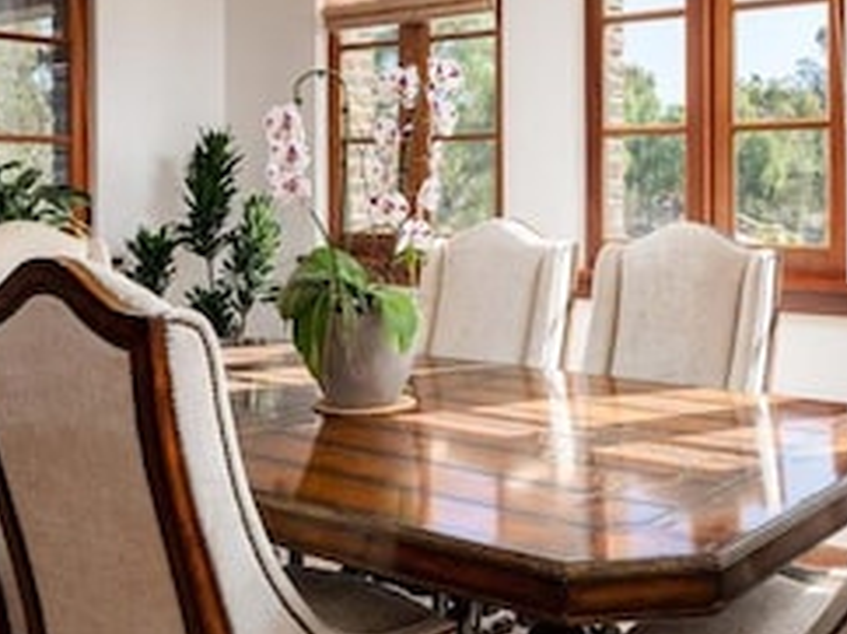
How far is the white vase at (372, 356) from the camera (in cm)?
255.7
